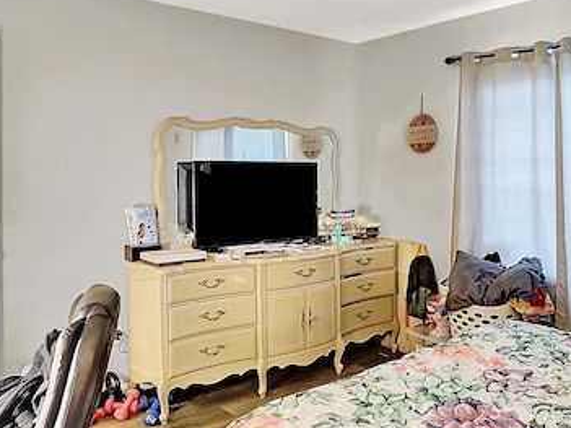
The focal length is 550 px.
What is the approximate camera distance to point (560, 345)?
2.18 metres

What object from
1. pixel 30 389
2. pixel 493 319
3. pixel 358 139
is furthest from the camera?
pixel 358 139

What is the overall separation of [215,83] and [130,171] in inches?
32.8

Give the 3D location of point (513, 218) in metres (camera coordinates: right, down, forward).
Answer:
(1.46, 0.03, 3.38)

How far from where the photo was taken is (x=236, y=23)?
390 centimetres

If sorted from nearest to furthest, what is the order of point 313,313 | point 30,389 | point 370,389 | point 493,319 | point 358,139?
point 30,389 < point 370,389 < point 493,319 < point 313,313 < point 358,139

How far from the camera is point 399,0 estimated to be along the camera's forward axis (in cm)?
338

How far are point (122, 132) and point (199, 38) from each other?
0.82 metres

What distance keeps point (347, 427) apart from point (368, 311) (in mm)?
2385

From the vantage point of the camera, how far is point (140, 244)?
345 centimetres

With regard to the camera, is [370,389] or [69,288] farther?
[69,288]

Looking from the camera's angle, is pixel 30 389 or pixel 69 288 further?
pixel 69 288

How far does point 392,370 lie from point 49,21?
8.72 ft

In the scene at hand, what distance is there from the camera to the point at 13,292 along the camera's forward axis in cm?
320

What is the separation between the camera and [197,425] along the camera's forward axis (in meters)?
3.11

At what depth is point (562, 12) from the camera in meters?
3.08

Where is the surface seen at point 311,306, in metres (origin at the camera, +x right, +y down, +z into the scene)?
(0.18, 0.60, 3.62)

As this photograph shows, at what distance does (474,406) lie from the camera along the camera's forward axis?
1.68 m

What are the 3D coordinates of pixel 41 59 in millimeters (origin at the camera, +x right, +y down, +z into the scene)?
(-1336, -862, 3226)

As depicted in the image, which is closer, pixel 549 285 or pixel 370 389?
pixel 370 389

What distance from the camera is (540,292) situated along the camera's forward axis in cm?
311

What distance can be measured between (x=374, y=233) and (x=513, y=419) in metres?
2.70

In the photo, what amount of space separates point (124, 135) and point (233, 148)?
721mm
